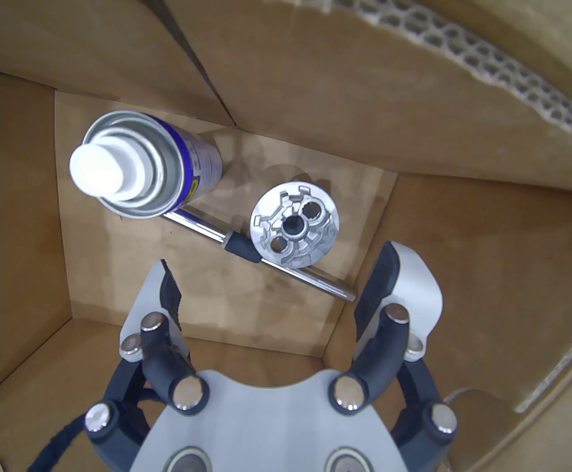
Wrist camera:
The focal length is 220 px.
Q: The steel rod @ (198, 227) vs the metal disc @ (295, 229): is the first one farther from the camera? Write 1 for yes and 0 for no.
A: 1
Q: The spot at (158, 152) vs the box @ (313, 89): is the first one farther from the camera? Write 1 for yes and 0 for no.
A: 1
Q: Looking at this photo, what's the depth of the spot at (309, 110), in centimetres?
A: 8.1 centimetres.
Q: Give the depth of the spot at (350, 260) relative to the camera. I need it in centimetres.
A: 21.2 centimetres.
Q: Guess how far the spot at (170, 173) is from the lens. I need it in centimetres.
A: 8.8 centimetres.
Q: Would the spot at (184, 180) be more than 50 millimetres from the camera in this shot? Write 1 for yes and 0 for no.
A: 1
